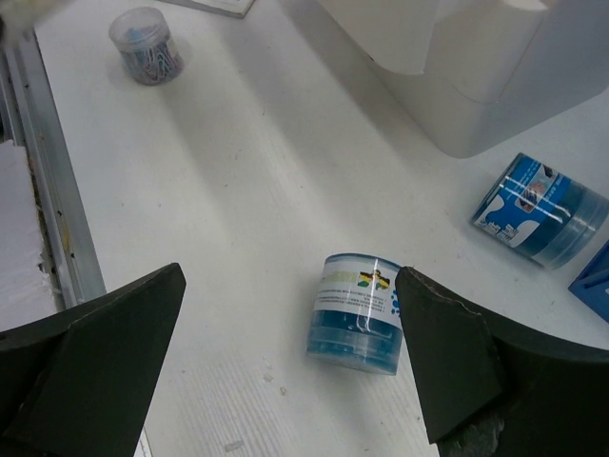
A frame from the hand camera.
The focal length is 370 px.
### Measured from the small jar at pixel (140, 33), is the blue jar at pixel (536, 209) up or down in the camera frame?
down

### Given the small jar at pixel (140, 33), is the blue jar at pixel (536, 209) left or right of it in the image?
right

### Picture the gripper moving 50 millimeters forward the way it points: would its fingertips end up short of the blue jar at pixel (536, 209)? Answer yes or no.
Yes.

